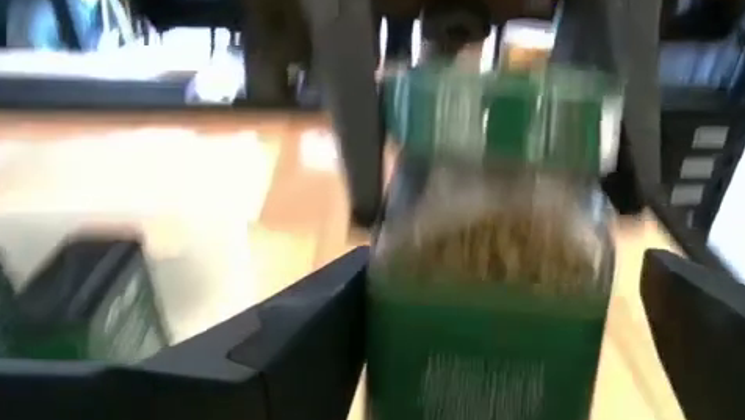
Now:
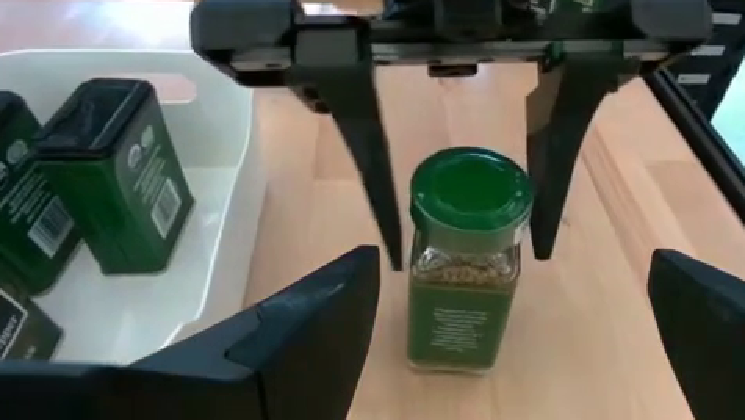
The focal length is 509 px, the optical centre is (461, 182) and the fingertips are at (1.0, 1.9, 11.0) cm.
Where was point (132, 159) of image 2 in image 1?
[109, 321]
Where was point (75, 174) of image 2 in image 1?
[46, 339]
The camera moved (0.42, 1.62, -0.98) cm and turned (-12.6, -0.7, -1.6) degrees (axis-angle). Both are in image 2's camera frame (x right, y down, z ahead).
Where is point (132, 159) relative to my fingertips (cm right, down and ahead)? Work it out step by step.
Same point in image 1: (109, 321)
Lens distortion: small
Corrected for the turn = (109, 321) rotated by (12.6, 0.7, 1.6) degrees = (127, 196)
Parallax in y = 196 - 159 = 37 px
Pixels from centre = 196 - 182 = 14 px
Depth = (focal length · move down - pixels from centre · move ahead) / parallax = (509 · 1.62 - 14 · (-0.98)) / 37 = (824.58 - (-13.72)) / 37 = 838.3 / 37 = 22.7 cm
Right of the camera ≈ -14.9 cm
Down from the camera ≈ -1.1 cm
From the fingertips = (right, down, depth) - fingertips = (-14.9, -1.1, 22.7) - (1.0, 1.9, 11.0) = (-15.9, -3.0, 11.7) cm
Would closing now pinch that exact spot? no
